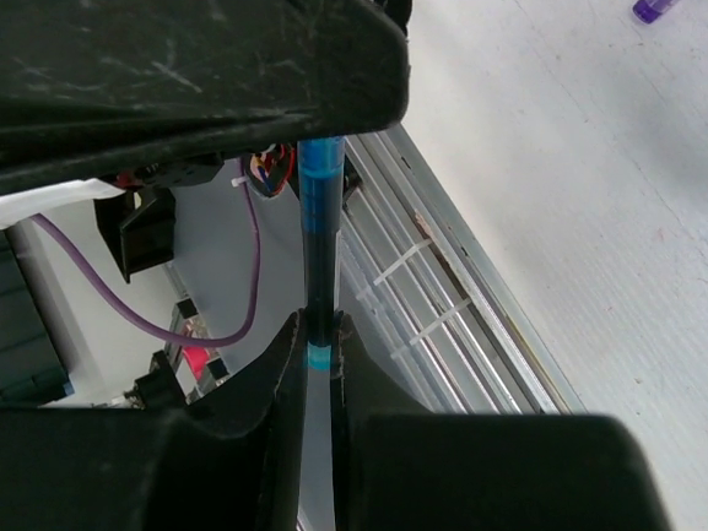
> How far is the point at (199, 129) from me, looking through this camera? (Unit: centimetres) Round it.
7 cm.
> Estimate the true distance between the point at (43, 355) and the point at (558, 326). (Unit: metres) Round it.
2.17 m.
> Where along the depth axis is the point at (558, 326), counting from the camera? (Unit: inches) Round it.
10 in.
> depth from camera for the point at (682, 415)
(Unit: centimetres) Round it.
22 cm.
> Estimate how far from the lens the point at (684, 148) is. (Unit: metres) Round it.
0.18 m.
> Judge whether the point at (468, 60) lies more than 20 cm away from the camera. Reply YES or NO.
YES.
